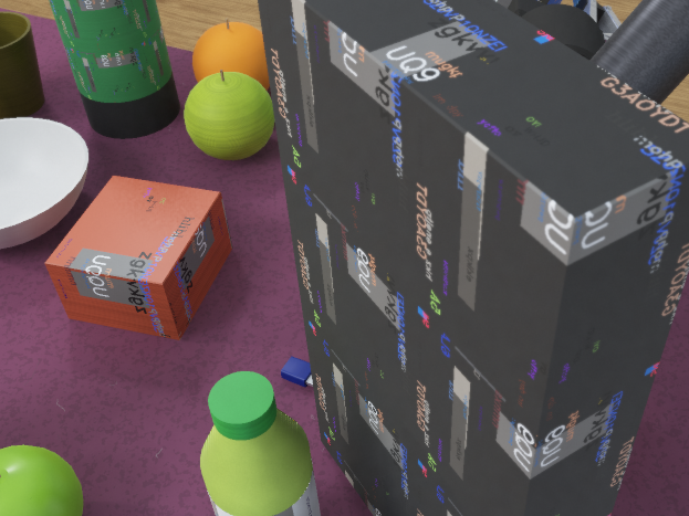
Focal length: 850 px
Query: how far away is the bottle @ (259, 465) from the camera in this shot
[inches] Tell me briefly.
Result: The bottle @ (259, 465) is at a depth of 15.7 inches.
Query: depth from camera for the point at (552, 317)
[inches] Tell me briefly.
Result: From the viewpoint of this photo, the point at (552, 317) is 9.4 inches away.
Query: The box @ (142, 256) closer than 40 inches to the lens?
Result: Yes.
